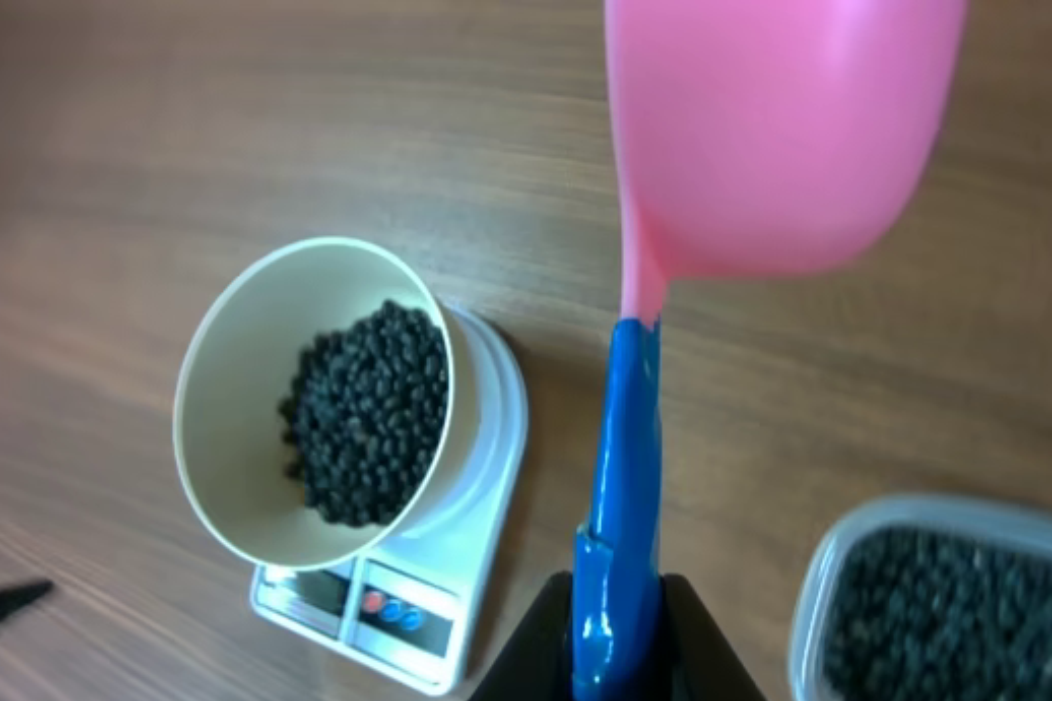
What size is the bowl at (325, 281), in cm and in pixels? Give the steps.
Actual size ≈ 16.2 cm
Opposite edges: (250, 266), (385, 535)
Apparent size = √((385 - 250)² + (535 - 266)²) = 301 px
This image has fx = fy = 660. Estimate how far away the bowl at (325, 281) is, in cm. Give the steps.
Depth = focal length · actual size / apparent size = 660 · 16.2 / 301 = 35.5 cm
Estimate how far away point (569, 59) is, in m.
0.442
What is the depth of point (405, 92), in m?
0.476
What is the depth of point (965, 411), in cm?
33.7
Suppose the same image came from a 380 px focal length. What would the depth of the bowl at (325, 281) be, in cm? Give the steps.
Depth = focal length · actual size / apparent size = 380 · 16.2 / 301 = 20.5 cm
